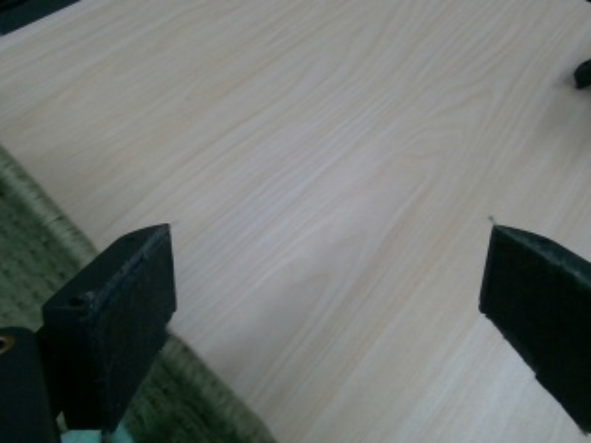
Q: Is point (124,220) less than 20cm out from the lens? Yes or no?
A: No.
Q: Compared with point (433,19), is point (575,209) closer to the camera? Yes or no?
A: Yes.
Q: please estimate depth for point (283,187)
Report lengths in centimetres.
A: 28.9cm.
